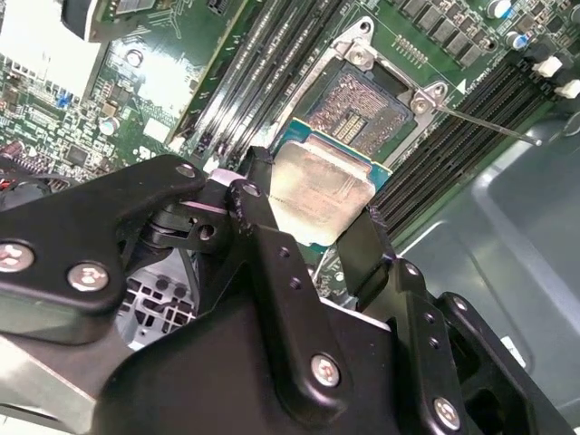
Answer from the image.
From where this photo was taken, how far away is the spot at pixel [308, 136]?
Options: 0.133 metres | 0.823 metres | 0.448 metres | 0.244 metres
0.133 metres

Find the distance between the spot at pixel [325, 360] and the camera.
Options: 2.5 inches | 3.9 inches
2.5 inches

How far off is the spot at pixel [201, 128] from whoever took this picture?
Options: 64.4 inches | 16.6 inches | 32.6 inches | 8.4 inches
8.4 inches

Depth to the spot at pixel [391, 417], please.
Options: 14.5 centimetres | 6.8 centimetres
6.8 centimetres

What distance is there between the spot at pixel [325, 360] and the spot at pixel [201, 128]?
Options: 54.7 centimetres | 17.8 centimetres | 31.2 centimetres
17.8 centimetres

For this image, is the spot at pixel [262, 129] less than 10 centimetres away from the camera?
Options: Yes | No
No

